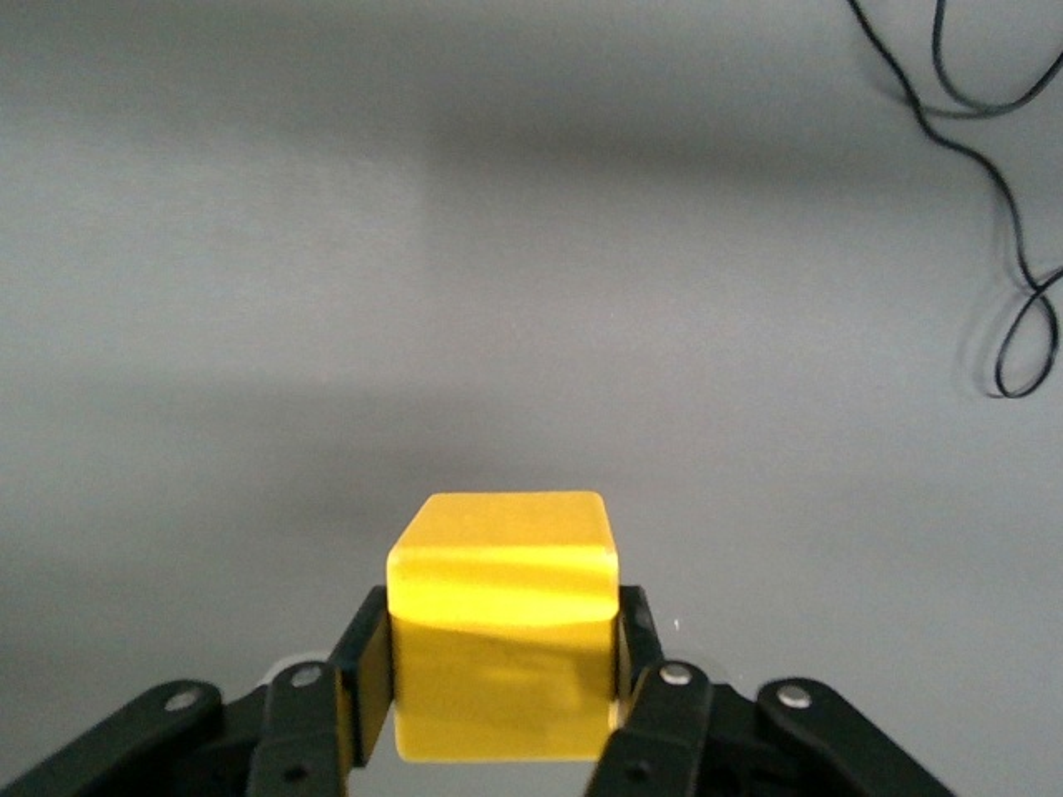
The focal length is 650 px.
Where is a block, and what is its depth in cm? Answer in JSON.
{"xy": [504, 623], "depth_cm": 13.6}
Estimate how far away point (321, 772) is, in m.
0.085
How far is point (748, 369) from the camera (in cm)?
43.5
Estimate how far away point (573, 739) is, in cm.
13.8
